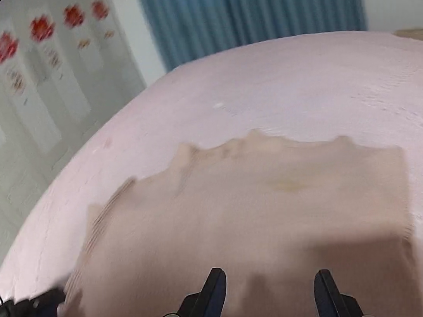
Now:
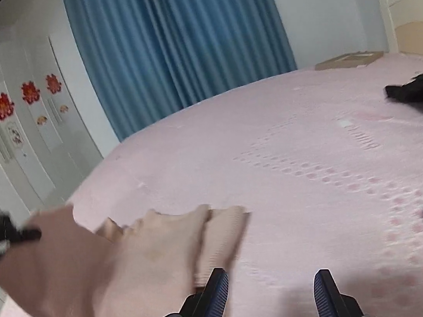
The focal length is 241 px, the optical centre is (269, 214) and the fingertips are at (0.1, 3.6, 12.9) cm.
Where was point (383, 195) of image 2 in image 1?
out of view
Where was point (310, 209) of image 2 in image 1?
out of view
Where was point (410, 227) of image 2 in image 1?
out of view
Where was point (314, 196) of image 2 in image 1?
out of view
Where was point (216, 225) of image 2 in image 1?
[382, 165]
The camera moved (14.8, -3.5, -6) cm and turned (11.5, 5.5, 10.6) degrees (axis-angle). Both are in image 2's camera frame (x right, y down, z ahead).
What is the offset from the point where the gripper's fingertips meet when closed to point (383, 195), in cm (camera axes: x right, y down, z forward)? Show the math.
Same point in image 1: out of view, so can't triangulate
Depth by eye ~ 27.4 cm
Right of the camera ~ 14.1 cm
Down from the camera ~ -2.4 cm
Offset = (right, down, depth) - fingertips = (14.1, -2.4, 27.4) - (0.1, 3.6, 12.9) = (14.0, -6.0, 14.5) cm
Between the fingers? no
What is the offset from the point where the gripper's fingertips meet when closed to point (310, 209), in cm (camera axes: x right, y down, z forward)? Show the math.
Same point in image 1: out of view, so can't triangulate
Depth by eye ~ 29.4 cm
Right of the camera = (x - centre x) * depth / focal length = (310 - 269) * 29.4 / 241 = 5.0 cm
Down from the camera = (y - centre y) * depth / focal length = (209 - 214) * 29.4 / 241 = -0.6 cm
Offset = (right, down, depth) - fingertips = (5.0, -0.6, 29.4) - (0.1, 3.6, 12.9) = (4.9, -4.2, 16.5) cm
Between the fingers? no
